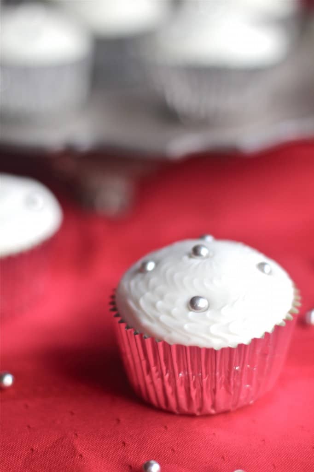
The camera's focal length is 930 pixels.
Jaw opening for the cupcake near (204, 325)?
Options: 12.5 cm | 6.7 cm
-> 6.7 cm
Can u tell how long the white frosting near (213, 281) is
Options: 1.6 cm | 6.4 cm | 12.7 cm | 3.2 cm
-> 6.4 cm
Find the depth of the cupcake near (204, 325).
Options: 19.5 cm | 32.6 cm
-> 32.6 cm
